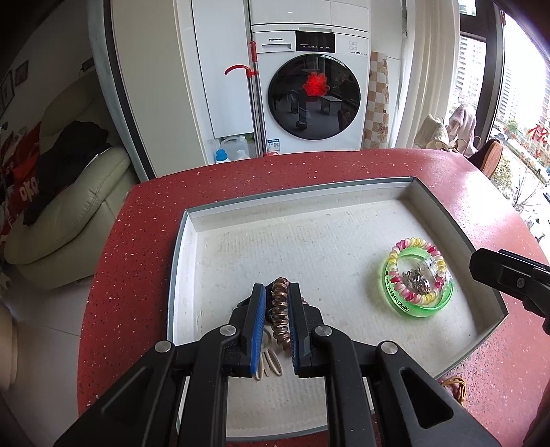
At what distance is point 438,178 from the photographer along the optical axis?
292mm

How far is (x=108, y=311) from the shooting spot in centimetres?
17.3

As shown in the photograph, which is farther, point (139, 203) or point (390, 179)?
point (139, 203)

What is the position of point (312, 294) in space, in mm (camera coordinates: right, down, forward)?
(30, 51, 176)

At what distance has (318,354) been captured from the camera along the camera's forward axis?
7.1cm

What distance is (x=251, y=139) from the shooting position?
1113mm

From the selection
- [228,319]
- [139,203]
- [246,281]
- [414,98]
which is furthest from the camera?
[414,98]

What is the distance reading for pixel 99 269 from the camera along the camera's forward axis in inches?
8.26

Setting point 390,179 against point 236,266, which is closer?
point 236,266

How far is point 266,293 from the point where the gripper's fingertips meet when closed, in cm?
3.4

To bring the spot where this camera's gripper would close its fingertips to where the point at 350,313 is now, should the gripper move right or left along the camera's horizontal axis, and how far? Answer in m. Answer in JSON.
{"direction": "right", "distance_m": 0.061}

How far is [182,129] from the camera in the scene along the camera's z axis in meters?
0.703

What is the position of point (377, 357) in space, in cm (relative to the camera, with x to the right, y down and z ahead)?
(3.8, 4.6, 6.4)

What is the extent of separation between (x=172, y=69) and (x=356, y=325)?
2.858 ft

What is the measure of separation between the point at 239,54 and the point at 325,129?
61.9 centimetres

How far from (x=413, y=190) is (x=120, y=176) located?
0.966 m

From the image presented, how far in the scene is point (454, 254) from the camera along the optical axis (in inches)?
7.04

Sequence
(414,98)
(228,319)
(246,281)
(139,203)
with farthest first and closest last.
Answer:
(414,98) → (139,203) → (246,281) → (228,319)

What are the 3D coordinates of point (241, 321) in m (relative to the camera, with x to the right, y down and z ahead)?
(-0.016, 0.039, 0.089)

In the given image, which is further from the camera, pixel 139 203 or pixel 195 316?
pixel 139 203

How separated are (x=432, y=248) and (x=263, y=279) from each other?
0.554 feet

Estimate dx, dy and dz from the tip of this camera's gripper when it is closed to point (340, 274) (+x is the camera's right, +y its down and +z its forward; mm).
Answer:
(58, 2, 57)

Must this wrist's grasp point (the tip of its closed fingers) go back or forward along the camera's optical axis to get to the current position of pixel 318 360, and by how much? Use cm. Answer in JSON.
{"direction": "back", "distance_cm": 6.2}

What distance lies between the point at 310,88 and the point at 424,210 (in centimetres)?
95.8

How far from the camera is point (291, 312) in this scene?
94mm

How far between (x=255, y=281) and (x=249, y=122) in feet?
3.492

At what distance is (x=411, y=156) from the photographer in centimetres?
34.0
